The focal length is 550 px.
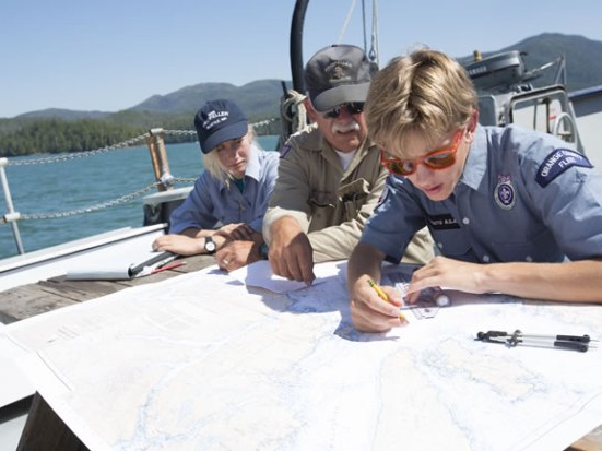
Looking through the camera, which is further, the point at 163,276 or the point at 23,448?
the point at 163,276

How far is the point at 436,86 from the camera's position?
1.26 meters

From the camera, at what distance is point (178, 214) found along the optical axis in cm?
283

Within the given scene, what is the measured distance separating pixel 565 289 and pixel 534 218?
1.09 feet

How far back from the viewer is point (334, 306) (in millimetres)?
1366

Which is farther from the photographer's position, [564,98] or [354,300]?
[564,98]

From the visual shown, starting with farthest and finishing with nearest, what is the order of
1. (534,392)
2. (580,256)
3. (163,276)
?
(163,276) > (580,256) > (534,392)

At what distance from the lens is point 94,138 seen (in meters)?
32.9

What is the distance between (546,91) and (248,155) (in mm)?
2727

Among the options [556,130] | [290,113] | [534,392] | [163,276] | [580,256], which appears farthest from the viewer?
[556,130]

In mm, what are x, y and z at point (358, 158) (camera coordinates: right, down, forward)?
(216, -249, 2076)

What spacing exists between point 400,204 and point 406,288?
1.23ft

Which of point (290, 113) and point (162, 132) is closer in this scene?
point (290, 113)

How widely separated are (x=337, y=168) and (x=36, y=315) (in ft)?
3.89

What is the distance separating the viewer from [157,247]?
2348 millimetres

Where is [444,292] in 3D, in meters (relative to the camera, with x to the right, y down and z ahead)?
(0.33, 0.15, 1.30)

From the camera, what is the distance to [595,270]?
1141 millimetres

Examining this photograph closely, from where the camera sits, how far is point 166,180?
4.17 m

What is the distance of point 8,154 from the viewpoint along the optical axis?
37.9 metres

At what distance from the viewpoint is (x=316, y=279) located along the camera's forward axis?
1624 mm

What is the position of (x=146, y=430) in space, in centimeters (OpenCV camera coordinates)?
(-25, 33, 89)

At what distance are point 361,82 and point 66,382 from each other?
1.39 meters

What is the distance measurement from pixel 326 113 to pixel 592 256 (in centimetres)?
105
